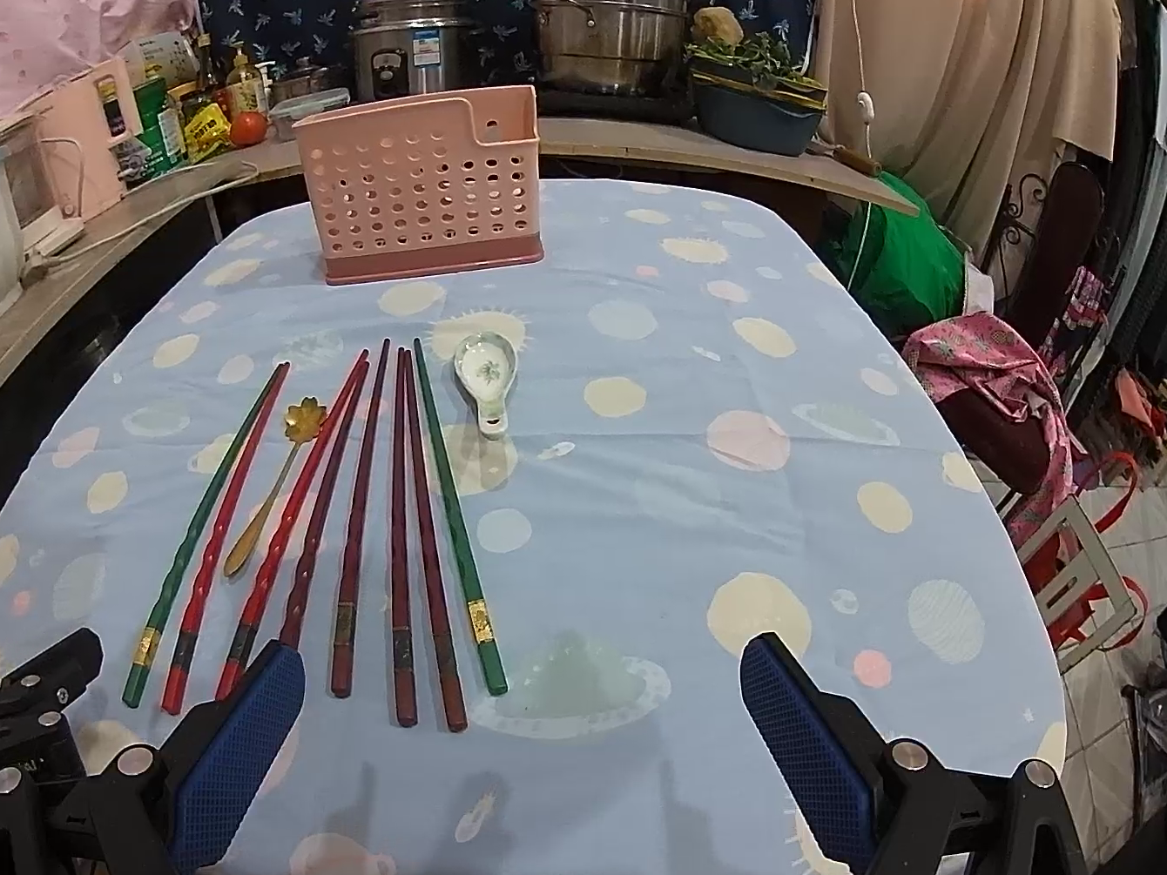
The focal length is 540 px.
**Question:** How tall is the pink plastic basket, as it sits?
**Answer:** 137 mm.

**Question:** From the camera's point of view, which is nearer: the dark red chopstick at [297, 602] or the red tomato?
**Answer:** The dark red chopstick.

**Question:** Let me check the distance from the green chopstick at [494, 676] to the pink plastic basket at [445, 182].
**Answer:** 351 mm.

